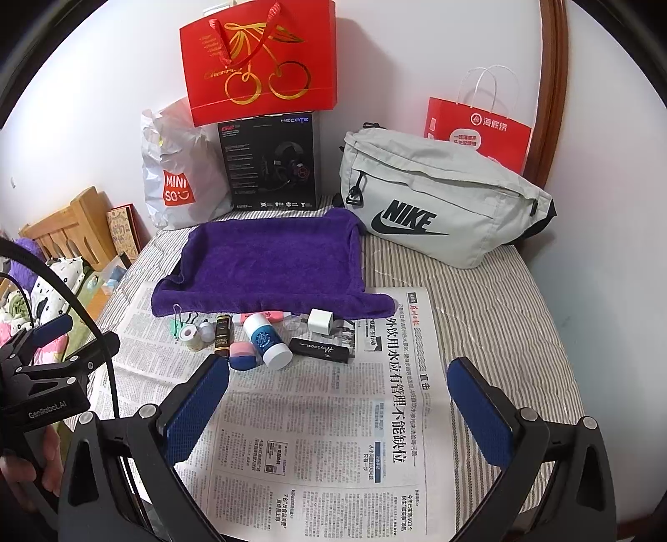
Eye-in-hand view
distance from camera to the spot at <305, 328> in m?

It's about 0.357 m away.

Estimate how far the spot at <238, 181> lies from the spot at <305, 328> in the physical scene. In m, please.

I get 0.394 m.

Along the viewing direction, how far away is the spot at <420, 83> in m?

Approximately 0.419 m.

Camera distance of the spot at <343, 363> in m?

Around 0.318 m.

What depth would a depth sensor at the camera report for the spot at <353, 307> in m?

Close to 0.350 m.

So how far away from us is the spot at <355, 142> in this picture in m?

The spot at <355, 142> sits about 0.415 m away.

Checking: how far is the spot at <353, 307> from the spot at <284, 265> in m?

Just about 0.161 m.

